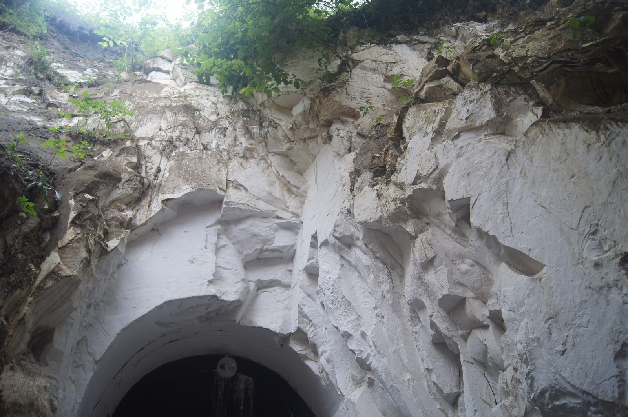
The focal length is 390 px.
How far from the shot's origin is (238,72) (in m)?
5.00

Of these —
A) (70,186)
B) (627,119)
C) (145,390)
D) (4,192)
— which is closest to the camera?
(627,119)

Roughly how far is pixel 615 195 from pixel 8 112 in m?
5.36

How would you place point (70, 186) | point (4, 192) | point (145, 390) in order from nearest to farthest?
point (4, 192) → point (70, 186) → point (145, 390)

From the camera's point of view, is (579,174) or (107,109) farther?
(107,109)

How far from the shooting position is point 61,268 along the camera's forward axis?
9.58 ft

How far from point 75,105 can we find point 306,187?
111 inches

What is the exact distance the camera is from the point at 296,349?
388 cm

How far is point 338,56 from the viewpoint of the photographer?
479cm

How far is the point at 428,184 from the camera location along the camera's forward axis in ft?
9.03

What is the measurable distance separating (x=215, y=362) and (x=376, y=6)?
16.5 feet

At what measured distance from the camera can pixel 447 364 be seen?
2.72 meters

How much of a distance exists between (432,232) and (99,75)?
5.30m

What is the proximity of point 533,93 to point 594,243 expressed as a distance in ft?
3.65

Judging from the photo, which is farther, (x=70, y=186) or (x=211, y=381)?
(x=211, y=381)

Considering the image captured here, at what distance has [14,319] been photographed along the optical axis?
2.65 m

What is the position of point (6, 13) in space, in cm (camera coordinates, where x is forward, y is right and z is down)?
(555, -437, -277)

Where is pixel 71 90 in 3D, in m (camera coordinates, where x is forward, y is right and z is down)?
(5.24, -3.25, -1.59)

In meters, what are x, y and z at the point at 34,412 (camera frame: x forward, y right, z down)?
(2.64, -1.88, 1.37)

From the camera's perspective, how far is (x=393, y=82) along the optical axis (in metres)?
4.22

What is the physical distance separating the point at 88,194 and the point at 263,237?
1.76 meters

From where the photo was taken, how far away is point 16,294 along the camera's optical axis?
2.71 metres

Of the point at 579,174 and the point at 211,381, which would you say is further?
the point at 211,381
